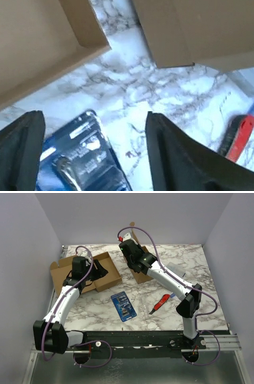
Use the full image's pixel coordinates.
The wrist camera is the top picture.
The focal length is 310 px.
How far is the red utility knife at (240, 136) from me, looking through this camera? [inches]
~20.2 in
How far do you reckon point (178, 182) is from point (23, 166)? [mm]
~55 mm
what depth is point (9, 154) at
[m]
~0.095 m
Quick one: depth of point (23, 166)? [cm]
~11.1 cm
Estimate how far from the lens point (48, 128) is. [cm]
~34.0 cm
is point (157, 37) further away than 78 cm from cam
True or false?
false
